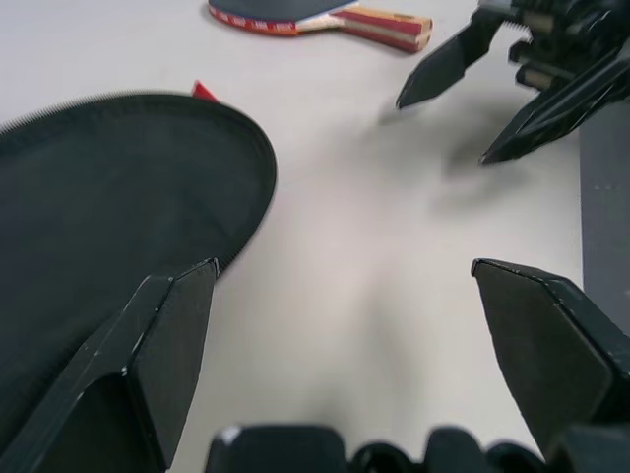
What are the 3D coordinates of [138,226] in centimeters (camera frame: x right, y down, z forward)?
(-8.4, -0.6, 18.6)

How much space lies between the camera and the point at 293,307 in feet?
0.534

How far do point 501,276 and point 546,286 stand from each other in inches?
0.65

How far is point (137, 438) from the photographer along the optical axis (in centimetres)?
6.3

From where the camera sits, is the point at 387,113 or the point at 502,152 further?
the point at 387,113

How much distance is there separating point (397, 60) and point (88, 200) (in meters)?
0.265

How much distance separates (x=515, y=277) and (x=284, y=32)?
1.143 feet

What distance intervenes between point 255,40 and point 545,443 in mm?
357

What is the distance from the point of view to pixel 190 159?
0.217m

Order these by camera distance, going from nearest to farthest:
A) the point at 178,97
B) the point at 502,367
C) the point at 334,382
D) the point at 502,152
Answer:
the point at 502,367
the point at 334,382
the point at 502,152
the point at 178,97

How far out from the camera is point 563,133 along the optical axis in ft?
0.591

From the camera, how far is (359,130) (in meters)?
0.256

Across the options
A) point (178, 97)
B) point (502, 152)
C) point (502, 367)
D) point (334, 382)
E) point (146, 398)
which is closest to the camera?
point (146, 398)

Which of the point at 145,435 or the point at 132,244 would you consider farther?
the point at 132,244

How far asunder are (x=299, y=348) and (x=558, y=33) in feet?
0.656

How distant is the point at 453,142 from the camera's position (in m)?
0.253

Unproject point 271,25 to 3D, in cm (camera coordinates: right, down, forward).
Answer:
(-4.0, -19.9, 36.0)

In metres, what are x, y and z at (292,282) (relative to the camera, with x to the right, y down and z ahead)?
(-0.009, 0.019, 0.171)

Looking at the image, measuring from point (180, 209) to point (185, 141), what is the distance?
55mm

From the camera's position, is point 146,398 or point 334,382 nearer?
point 146,398

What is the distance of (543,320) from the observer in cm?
7.3

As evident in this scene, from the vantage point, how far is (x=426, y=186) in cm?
22.2

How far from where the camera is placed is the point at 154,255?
0.173m
